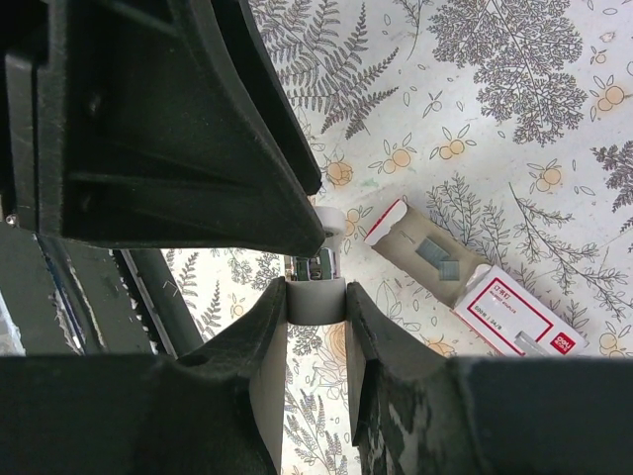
Input: how far between point (521, 69) and point (30, 109)
In centimeters, please.
Output: 26.8
Input: i need the depth for point (30, 109)
In centimeters, please.
Output: 7.5
Input: Quick one: depth of point (356, 237) in centimeters?
Output: 27.1
Input: how far away is point (521, 69) from the camera in this shot
In centimeters, please.
Output: 24.7
